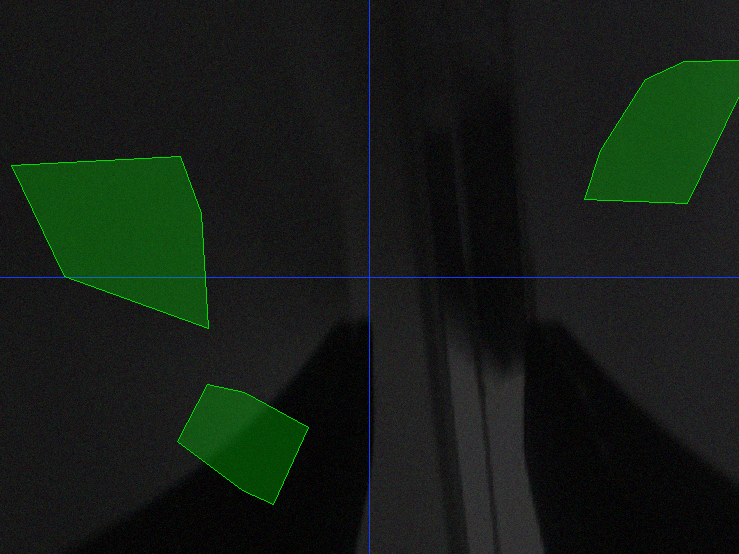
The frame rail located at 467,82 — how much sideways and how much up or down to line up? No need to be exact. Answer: The move is 0.01 m to the right and 0.05 m up.
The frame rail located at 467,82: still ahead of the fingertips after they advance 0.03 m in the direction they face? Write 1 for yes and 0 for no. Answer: 0
